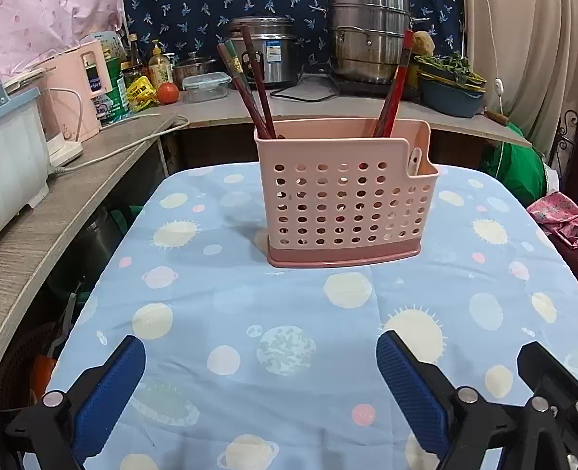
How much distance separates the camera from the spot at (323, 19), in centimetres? 97.3 centimetres
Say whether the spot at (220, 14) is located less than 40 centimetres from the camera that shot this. nope
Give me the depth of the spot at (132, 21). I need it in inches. 35.7 inches
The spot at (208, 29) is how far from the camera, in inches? 39.0 inches
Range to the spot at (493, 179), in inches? 20.0 inches
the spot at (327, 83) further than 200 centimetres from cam nope
